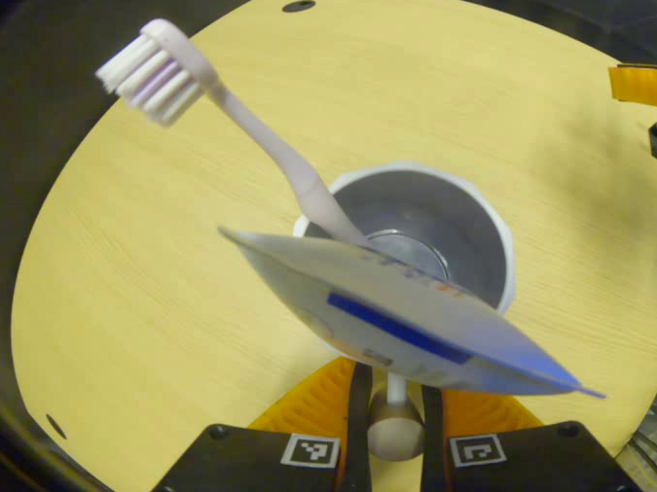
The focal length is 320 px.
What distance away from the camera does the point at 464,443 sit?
5.8 cm

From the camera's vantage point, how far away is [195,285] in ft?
0.882

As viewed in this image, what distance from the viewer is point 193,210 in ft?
0.951

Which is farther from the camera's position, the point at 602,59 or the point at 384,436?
the point at 602,59

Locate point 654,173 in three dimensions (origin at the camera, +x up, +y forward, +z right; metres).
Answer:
(0.086, 0.186, 0.354)

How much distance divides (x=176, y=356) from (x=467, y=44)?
1.691 ft

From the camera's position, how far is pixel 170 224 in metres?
0.292

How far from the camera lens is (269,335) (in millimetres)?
240

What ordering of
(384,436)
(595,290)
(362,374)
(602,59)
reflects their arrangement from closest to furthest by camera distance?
(384,436)
(362,374)
(595,290)
(602,59)

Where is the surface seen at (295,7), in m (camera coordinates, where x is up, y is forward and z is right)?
(0.441, 0.366, -0.087)

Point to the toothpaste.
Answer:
(406, 323)

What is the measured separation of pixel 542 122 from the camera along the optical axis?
0.751 ft

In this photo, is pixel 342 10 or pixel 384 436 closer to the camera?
pixel 384 436

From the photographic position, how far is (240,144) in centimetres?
29.7

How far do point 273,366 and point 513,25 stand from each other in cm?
58.0

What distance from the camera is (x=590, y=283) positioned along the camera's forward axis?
180 millimetres

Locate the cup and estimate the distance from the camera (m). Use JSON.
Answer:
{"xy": [411, 235], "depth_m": 0.193}

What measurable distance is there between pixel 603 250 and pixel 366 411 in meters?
0.245

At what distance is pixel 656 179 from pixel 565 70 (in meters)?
0.204

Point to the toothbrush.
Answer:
(272,145)
